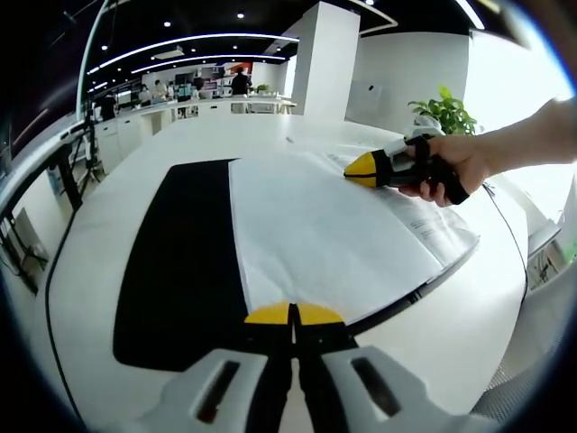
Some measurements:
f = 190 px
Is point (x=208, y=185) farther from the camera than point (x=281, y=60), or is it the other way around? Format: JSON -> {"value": "point (x=281, y=60)"}
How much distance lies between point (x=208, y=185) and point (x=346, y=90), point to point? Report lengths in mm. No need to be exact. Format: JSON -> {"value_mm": 3121}
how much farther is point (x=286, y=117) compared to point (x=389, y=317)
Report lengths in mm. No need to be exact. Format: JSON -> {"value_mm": 703}
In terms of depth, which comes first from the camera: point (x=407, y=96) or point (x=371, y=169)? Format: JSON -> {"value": "point (x=371, y=169)"}
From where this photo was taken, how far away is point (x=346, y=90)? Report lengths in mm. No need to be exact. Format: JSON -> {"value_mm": 2457}
